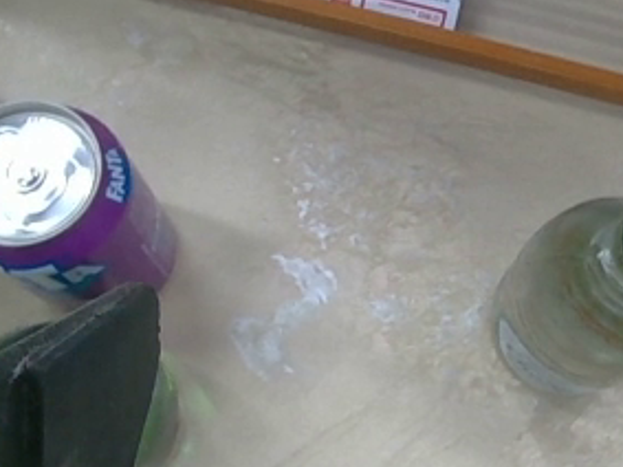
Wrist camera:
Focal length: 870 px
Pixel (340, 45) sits 44.7 centimetres from the camera.
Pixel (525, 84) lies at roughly 43.6 centimetres from the camera.
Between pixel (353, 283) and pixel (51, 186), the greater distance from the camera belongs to pixel (353, 283).
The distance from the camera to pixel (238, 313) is 41.4 centimetres.
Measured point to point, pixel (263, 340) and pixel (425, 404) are 8.1 centimetres apart.
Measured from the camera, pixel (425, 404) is 39.8 centimetres away.
